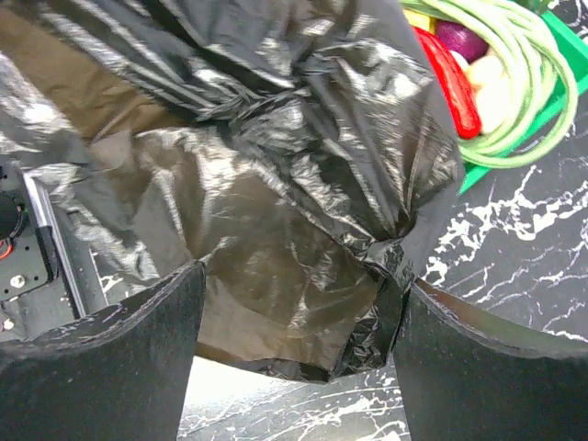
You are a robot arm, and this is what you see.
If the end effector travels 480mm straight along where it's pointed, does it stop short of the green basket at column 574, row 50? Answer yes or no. No
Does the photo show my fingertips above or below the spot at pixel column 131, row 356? The fingertips appear above the spot at pixel column 131, row 356 in the photo.
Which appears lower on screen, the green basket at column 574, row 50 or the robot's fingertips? In the picture, the robot's fingertips appear lower than the green basket at column 574, row 50.
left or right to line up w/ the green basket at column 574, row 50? I'd say right.
